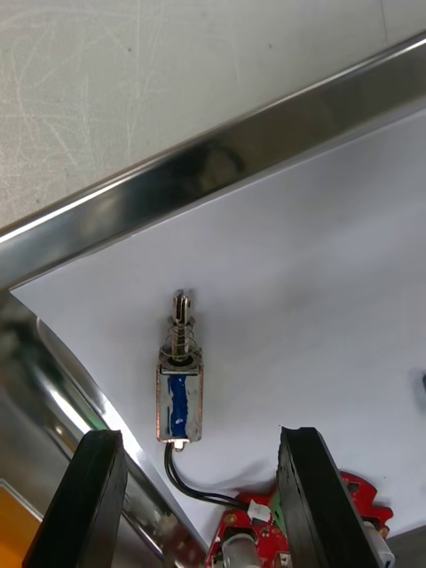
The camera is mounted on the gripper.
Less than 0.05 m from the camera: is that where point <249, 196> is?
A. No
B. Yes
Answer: A. No
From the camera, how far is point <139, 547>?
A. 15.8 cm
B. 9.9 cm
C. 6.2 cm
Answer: A. 15.8 cm
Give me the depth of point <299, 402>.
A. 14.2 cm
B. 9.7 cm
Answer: A. 14.2 cm
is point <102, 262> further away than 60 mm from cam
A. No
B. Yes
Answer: B. Yes
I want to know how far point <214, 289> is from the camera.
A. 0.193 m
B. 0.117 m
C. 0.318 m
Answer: B. 0.117 m
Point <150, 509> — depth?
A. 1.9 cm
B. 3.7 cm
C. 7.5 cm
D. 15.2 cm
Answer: D. 15.2 cm
